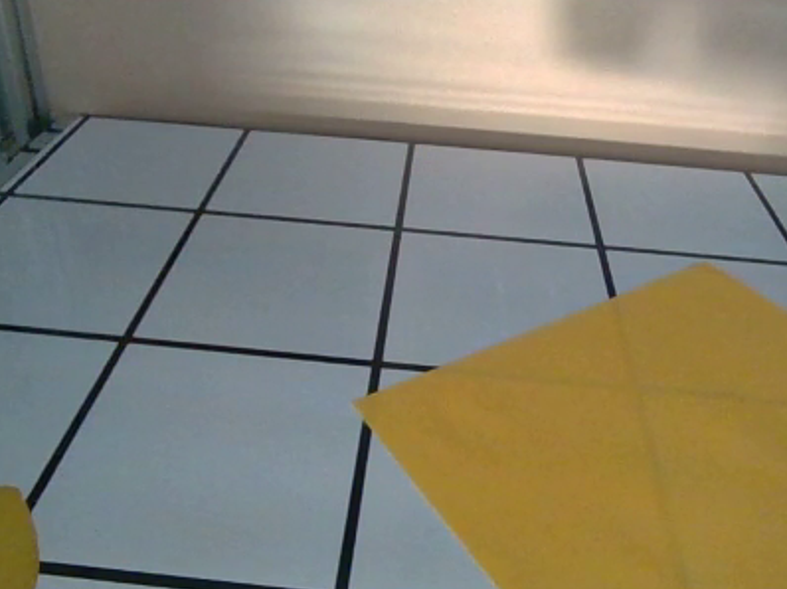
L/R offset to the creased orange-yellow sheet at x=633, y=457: 7.6 centimeters right.
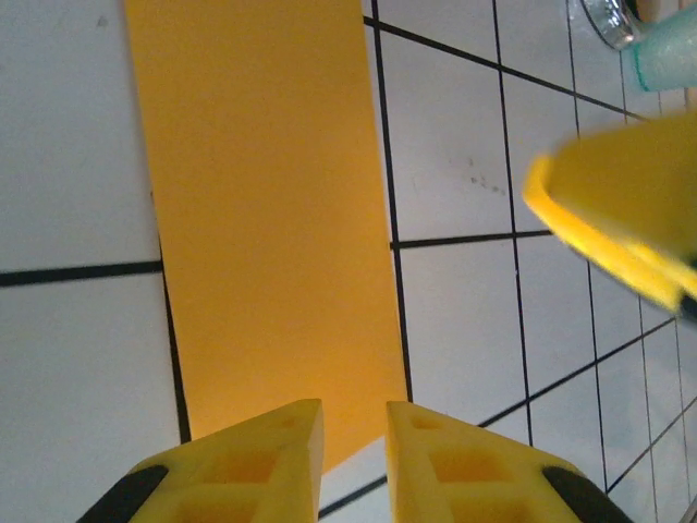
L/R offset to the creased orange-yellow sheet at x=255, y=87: 3.5 centimeters left.
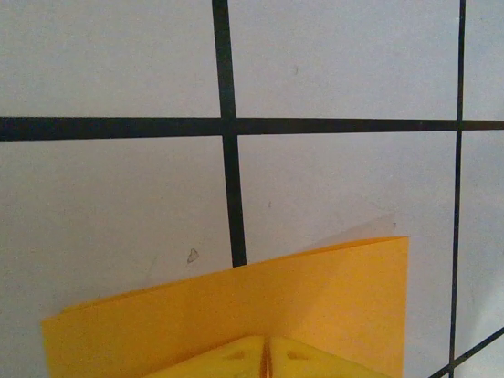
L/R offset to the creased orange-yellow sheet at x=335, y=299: 2.1 centimeters right.
